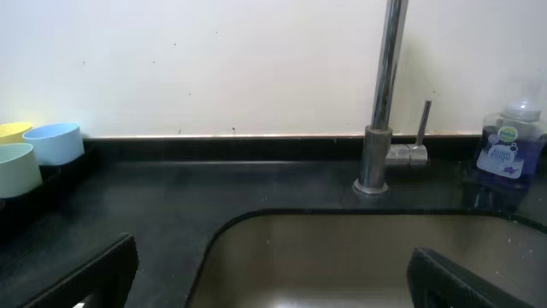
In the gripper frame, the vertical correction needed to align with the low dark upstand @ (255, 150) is 14.8cm down.
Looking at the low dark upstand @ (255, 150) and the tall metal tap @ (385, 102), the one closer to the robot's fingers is the tall metal tap.
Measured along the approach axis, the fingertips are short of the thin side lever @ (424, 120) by 30.3cm.
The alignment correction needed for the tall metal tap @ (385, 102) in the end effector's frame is 14.1cm right and 3.3cm down.
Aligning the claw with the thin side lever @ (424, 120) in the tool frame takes 20.7cm right and 6.4cm down.
